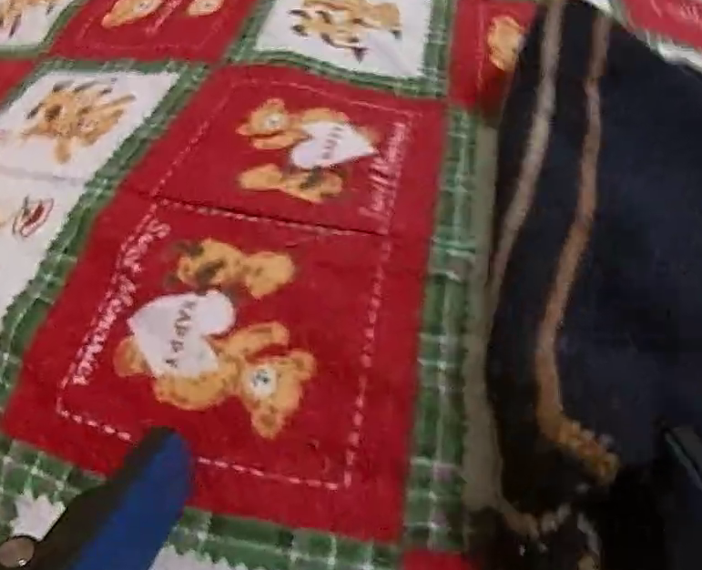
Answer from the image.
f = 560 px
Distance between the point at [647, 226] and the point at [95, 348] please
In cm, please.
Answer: Looks like 15.0 cm.
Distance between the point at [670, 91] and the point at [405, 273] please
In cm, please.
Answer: Looks like 12.7 cm.
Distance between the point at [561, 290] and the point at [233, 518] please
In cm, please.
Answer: Looks like 8.9 cm.
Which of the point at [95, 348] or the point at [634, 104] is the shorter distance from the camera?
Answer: I'd say the point at [95, 348].
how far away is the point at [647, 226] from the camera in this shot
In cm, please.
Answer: Maybe 14.0 cm.
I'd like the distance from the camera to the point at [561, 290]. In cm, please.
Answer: Close to 12.4 cm.
